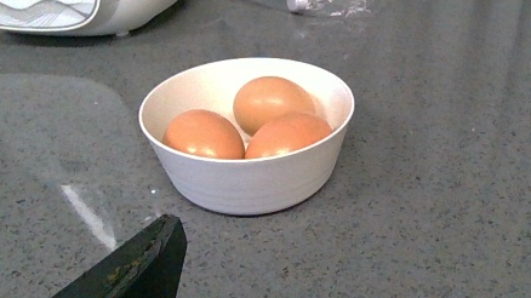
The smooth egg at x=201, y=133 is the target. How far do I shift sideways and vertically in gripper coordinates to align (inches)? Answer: Left: 3.1 in, down: 2.5 in.
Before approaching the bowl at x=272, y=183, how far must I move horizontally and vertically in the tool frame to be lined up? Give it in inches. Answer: Left: 1.5 in, down: 3.0 in.
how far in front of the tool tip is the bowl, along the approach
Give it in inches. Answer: Approximately 4.5 in.
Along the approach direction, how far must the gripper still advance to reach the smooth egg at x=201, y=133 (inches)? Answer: Approximately 5.6 in.
